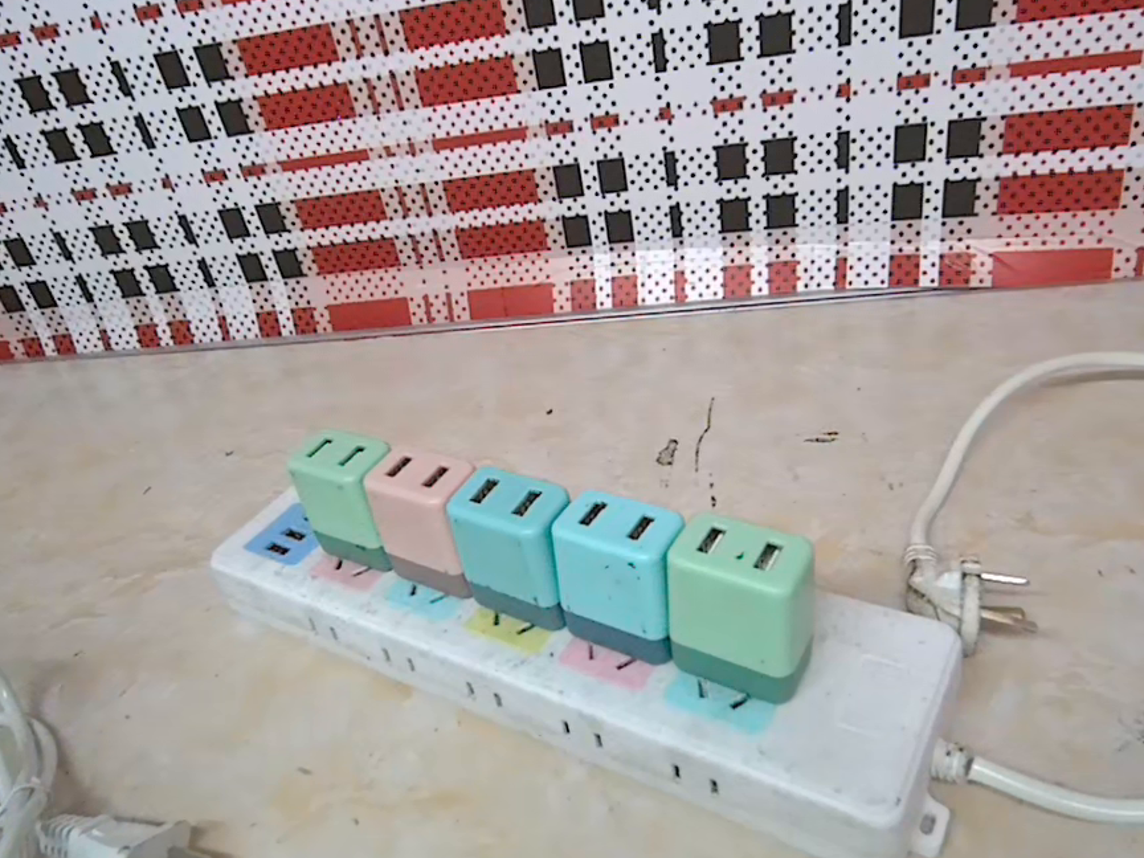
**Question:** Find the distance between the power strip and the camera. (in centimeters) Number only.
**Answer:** 25.9

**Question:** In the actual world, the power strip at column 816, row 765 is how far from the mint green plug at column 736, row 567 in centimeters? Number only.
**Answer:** 5.9

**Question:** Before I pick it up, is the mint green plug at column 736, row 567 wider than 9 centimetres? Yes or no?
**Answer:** No

